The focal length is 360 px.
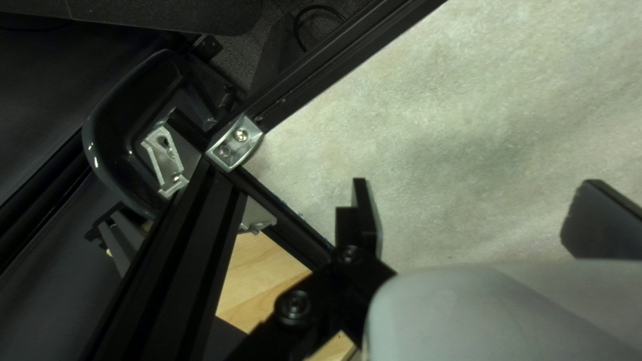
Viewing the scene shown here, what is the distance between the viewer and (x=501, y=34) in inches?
7.67

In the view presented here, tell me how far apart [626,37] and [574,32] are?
30 mm

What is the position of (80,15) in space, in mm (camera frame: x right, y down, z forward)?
(-236, -164, 351)

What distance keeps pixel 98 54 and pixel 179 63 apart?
21.48 inches

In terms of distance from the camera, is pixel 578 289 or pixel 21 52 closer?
pixel 578 289

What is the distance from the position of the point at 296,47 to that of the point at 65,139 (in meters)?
0.693

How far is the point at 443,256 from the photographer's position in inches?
12.09

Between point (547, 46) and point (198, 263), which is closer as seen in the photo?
point (198, 263)

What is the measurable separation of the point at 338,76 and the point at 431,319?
16.5cm

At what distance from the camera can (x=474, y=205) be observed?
272mm

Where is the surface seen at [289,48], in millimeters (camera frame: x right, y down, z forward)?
(-95, -396, 1064)

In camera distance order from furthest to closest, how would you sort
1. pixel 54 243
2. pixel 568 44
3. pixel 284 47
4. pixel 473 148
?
pixel 284 47
pixel 54 243
pixel 473 148
pixel 568 44

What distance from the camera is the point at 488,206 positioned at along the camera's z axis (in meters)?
0.272

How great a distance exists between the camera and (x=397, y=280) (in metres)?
0.079

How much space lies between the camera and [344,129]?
230 mm

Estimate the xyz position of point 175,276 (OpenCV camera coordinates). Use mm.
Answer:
(-65, 43, 160)

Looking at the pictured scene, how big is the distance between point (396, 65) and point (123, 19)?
0.970 ft

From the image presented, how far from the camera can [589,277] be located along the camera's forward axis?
3.03 inches

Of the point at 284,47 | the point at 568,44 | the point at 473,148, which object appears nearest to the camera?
the point at 568,44

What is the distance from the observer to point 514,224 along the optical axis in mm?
284

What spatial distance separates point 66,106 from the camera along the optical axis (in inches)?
24.25

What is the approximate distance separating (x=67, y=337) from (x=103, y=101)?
0.362 m

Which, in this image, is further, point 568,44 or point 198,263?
point 568,44
